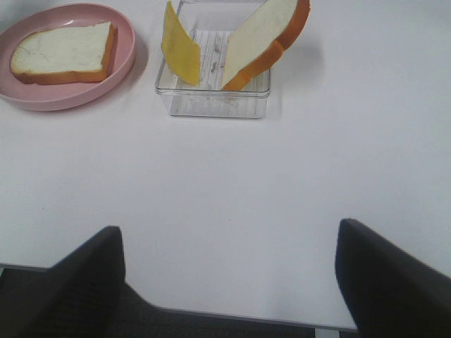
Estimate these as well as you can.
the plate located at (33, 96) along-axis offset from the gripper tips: 0.367m
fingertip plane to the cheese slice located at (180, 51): 0.376m
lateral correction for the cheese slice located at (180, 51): Left
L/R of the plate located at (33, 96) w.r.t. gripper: Left
